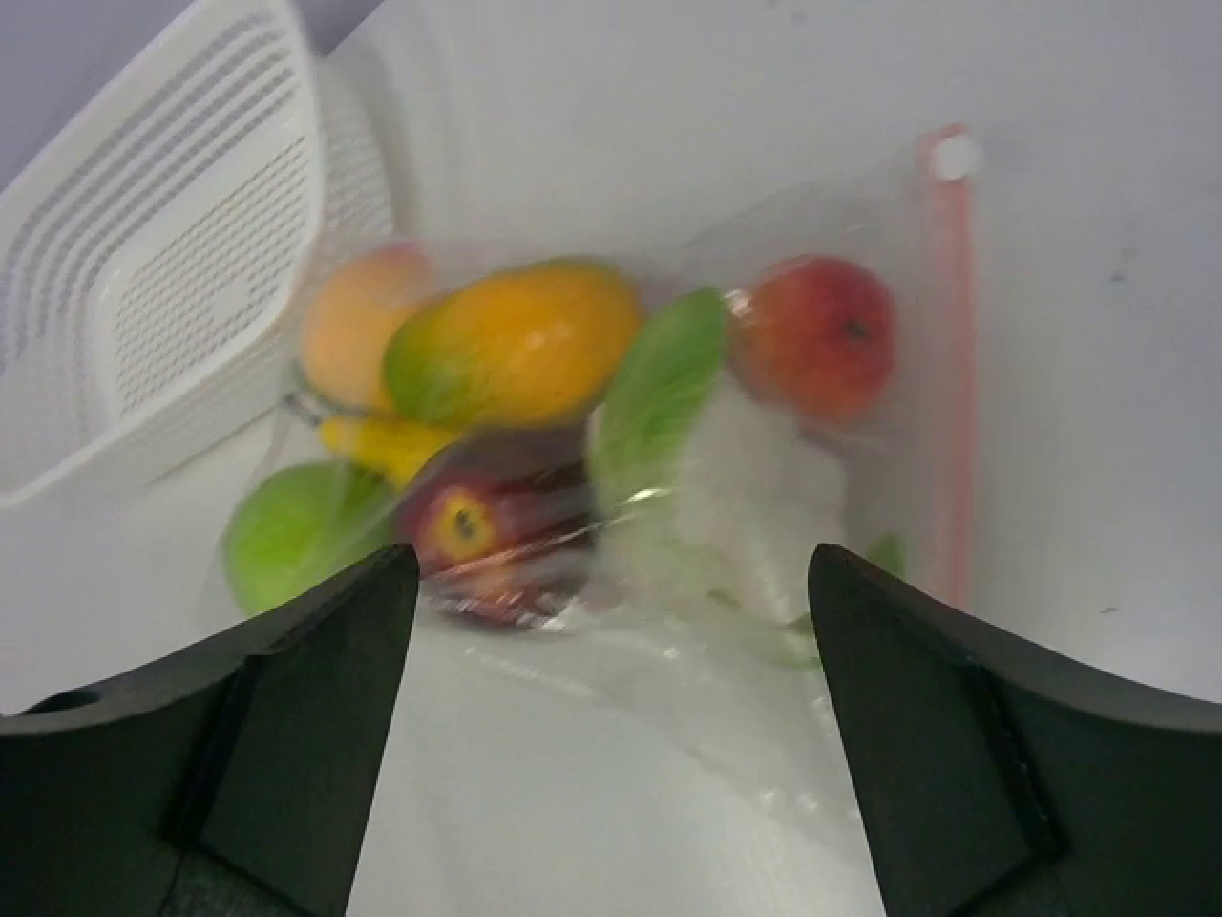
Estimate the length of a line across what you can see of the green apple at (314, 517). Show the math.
True size ≈ 7.4 cm
Edges: (226, 569), (380, 480)
Size in pixels = √((380 − 226)² + (569 − 480)²) = 178 px
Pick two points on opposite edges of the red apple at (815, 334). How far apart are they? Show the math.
True size ≈ 6.0 cm
Edges: (815, 256), (815, 421)
Size in pixels = 421 − 256 = 165 px
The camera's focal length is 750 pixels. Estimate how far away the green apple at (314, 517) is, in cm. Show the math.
Depth = focal length × true size ÷ size in pixels = 750 × 7.4 ÷ 178 = 31.2 cm
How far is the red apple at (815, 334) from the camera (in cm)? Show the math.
Depth = focal length × true size ÷ size in pixels = 750 × 6.0 ÷ 165 = 27.3 cm
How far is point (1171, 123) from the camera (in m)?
0.28
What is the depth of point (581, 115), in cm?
40.7
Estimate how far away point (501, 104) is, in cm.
43.5
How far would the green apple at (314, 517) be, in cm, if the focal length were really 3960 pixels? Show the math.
Depth = focal length × true size ÷ size in pixels = 3960 × 7.4 ÷ 178 = 164.6 cm
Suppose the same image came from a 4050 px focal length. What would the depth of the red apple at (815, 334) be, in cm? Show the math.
Depth = focal length × true size ÷ size in pixels = 4050 × 6.0 ÷ 165 = 147.3 cm
